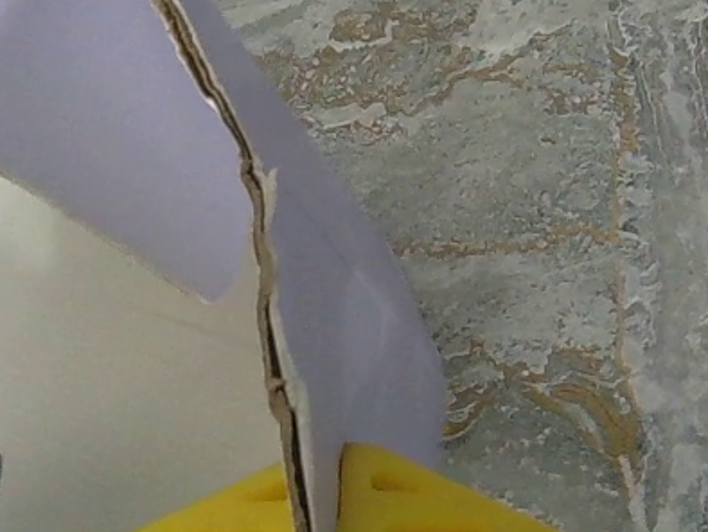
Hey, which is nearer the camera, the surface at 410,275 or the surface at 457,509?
Weighing the surface at 410,275 against the surface at 457,509 for camera distance, the nearer is the surface at 457,509.
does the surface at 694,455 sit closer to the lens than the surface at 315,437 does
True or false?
False
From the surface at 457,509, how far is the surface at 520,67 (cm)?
The estimated distance from the surface at 520,67 to the surface at 457,509 is 16.2 centimetres.
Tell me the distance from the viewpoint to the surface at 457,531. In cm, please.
The photo places the surface at 457,531 at a depth of 7.3 centimetres.
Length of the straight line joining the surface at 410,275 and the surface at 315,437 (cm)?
The estimated distance from the surface at 315,437 to the surface at 410,275 is 13.2 centimetres.
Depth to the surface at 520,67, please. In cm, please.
From where the picture was taken, the surface at 520,67 is about 20.9 centimetres away.
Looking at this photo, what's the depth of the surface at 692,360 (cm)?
Measured from the camera, the surface at 692,360 is 17.8 centimetres away.
